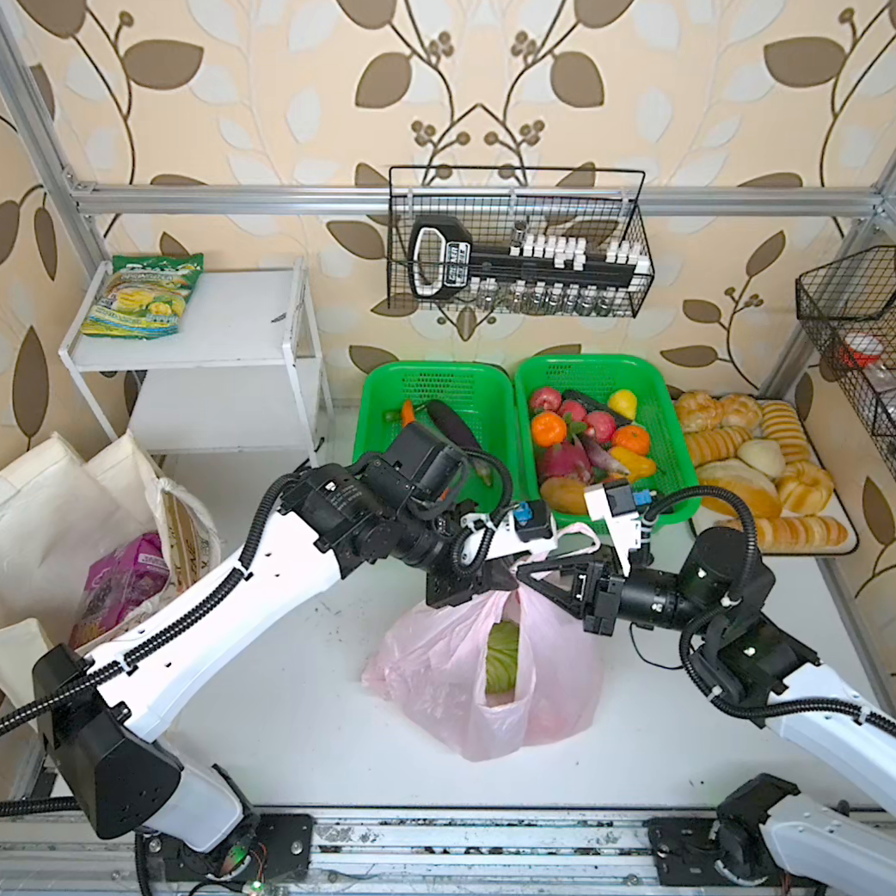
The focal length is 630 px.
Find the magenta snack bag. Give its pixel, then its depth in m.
(137, 569), 0.838 m
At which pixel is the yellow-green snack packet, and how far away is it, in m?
(144, 297), 0.854 m
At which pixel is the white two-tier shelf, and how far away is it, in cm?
(242, 368), 82.5 cm
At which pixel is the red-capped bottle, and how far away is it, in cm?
(862, 351), 82.1 cm
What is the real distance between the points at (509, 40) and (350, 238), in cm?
34.5
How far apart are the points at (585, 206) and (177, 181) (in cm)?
59.9
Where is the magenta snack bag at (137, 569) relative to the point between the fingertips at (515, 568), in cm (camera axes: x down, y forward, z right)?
2.9, 17.3, -47.6
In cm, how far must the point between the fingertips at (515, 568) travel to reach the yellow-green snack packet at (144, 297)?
61.1
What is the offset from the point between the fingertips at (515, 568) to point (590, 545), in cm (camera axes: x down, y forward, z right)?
-2.7, -1.9, 7.4
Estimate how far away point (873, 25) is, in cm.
77.7
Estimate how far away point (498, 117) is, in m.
0.863
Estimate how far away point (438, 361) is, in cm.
118.2
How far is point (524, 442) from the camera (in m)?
1.049
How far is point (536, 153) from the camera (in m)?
0.893
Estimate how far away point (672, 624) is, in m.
0.617
